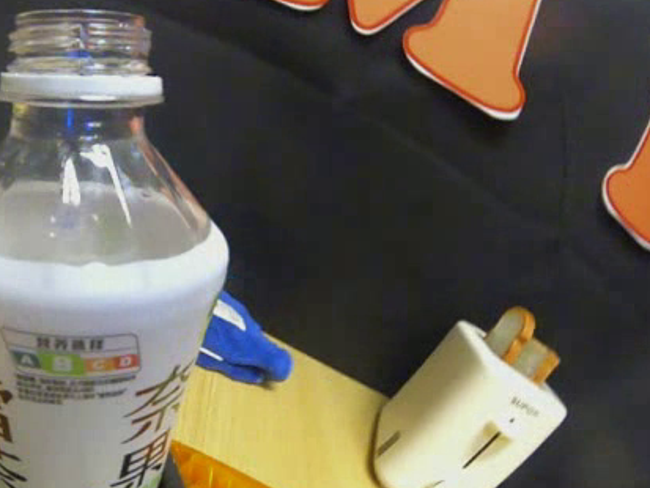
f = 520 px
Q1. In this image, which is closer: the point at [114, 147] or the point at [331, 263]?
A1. point at [114, 147]

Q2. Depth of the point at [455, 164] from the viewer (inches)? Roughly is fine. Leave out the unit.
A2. 20

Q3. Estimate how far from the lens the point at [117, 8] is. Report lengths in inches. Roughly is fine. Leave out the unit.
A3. 19

